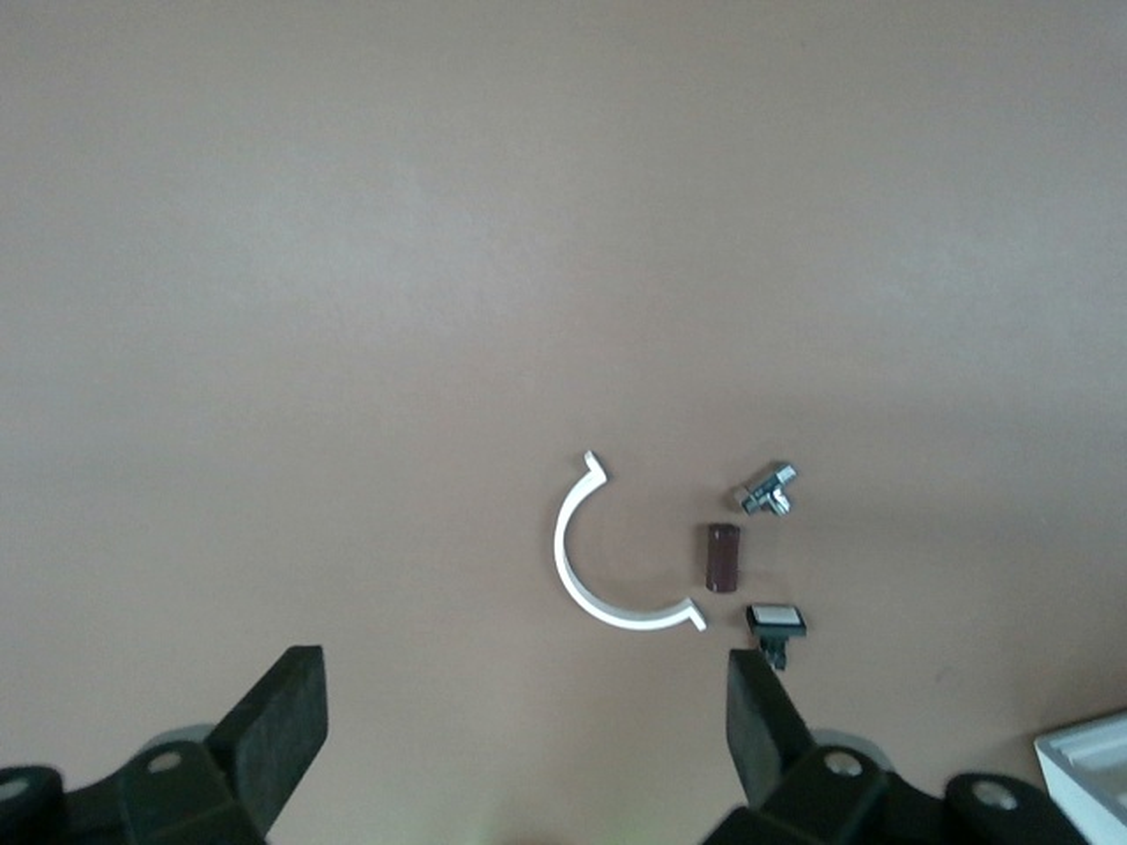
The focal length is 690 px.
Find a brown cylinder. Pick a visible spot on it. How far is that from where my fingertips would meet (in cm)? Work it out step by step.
Where the fingertips would meet: pixel (526, 688), depth ~ 16.4 cm
Brown cylinder: pixel (722, 576), depth ~ 63.6 cm
Ahead = object depth - fingertip depth = 63.6 - 16.4 = 47.2 cm
Right of the fingertips ~ 15.4 cm
Down from the fingertips ~ 7.4 cm
Distance = sqrt(ahead**2 + right**2 + down**2) = sqrt(47.2**2 + 15.4**2 + 7.4**2) = 50.2 cm
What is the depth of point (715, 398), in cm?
63.6
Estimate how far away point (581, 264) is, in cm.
62.2
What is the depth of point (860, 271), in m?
0.611
